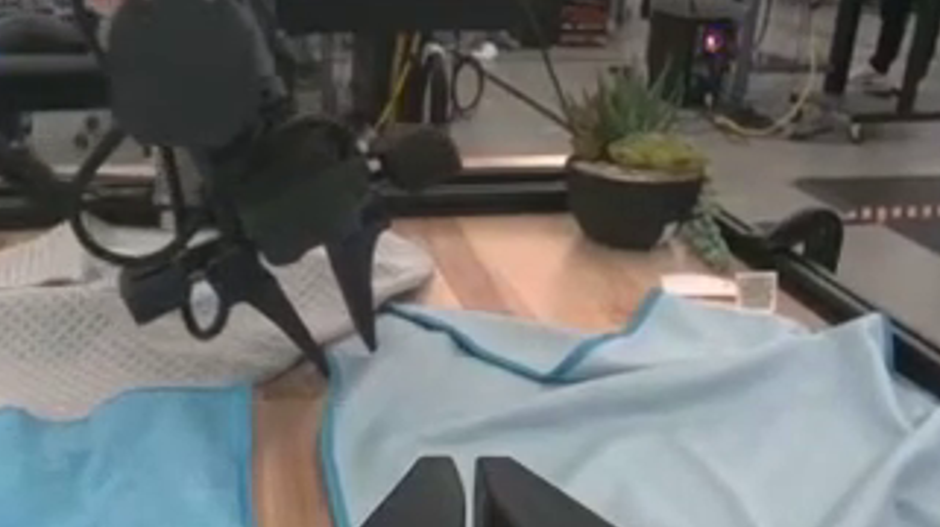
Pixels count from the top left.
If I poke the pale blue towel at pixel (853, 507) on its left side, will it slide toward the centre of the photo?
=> no
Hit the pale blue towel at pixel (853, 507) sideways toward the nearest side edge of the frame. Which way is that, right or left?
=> right
